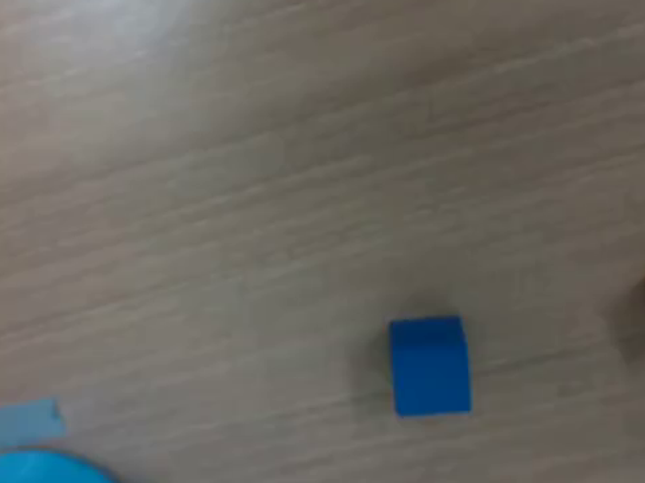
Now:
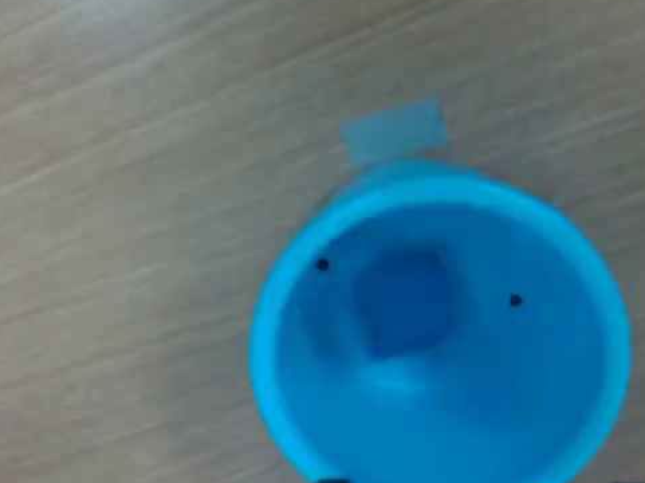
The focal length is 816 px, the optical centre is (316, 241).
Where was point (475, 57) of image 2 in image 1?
[87, 369]
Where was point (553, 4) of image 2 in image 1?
[151, 335]
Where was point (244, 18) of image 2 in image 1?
out of view
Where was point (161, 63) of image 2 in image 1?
out of view
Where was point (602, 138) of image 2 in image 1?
[198, 444]
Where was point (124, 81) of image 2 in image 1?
out of view
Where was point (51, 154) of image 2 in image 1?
out of view
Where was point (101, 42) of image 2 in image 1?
out of view
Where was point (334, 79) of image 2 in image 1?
out of view
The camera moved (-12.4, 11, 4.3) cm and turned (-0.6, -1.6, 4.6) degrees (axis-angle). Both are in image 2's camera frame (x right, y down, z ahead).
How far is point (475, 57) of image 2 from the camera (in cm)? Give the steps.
Match in image 1: (87, 369)
Lens distortion: small
Without the rotation = (87, 369) rotated by (0.6, 1.6, -4.6) degrees = (122, 376)
Parallax in x = 122 - 475 = -353 px
Pixels from centre = 122 - 316 = -194 px
Depth = (focal length × move right - pixels from centre × move ahead) / parallax = (816 × (-12.4) - (-194) × 4.3) / (-353) = (-10118.4 - (-834.2)) / (-353) = -9284.2 / (-353) = 26.3 cm
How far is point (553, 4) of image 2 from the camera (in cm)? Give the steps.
Match in image 1: (151, 335)
Lens distortion: small
Without the rotation = (151, 335) rotated by (0.6, 1.6, -4.6) degrees = (182, 338)
Parallax in x = 182 - 553 = -371 px
Pixels from centre = 182 - 316 = -134 px
Depth = (focal length × move right - pixels from centre × move ahead) / parallax = (816 × (-12.4) - (-134) × 4.3) / (-371) = (-10118.4 - (-576.2)) / (-371) = -9542.2 / (-371) = 25.7 cm
